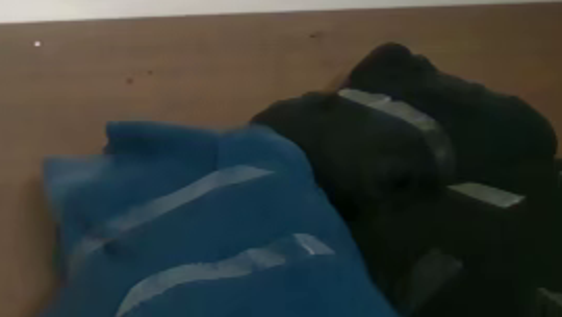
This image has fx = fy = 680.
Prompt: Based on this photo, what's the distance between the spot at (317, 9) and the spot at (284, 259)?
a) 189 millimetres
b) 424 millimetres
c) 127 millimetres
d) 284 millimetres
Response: b)

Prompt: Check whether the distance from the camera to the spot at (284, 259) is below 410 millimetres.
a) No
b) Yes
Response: b)

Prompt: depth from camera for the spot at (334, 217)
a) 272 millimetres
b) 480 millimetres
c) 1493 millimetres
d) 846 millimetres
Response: a)

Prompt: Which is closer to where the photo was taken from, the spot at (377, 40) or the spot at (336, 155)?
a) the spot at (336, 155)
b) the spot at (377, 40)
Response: a)

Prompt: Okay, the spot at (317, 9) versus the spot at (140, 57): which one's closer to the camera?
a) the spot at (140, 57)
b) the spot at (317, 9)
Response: a)

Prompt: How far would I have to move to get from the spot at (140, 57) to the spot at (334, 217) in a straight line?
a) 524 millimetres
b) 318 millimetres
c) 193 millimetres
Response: b)

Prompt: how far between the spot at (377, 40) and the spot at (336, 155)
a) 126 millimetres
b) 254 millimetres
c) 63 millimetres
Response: b)

